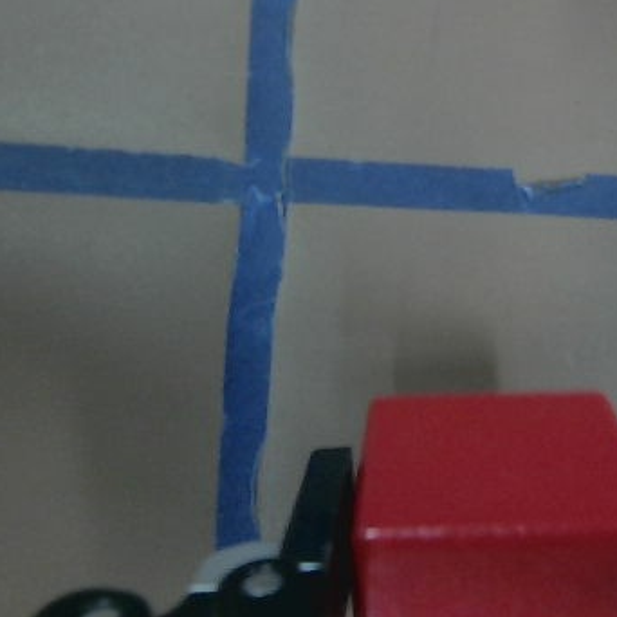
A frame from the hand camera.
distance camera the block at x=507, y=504 about 5.2 inches
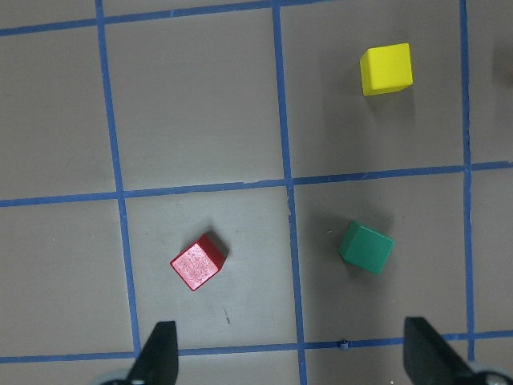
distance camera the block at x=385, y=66 about 17.5 inches
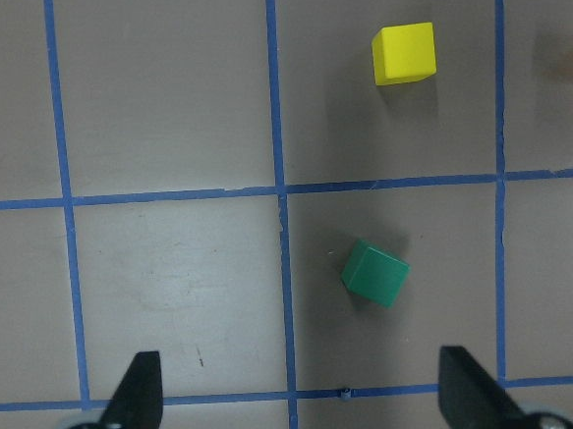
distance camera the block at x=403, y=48 about 17.3 inches
